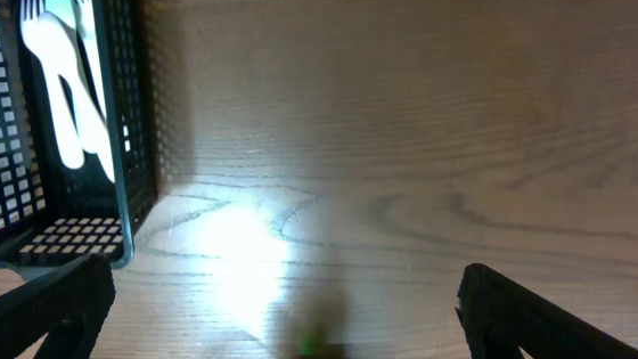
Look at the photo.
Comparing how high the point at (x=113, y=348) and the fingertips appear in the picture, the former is lower.
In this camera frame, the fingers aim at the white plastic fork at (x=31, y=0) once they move up.
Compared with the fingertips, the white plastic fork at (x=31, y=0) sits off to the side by 0.22 m to the left.
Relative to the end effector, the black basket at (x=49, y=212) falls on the left.
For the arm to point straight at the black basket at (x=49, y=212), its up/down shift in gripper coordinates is 0.13 m down.
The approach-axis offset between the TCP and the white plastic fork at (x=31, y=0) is 0.27 m.
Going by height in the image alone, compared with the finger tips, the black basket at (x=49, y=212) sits higher.
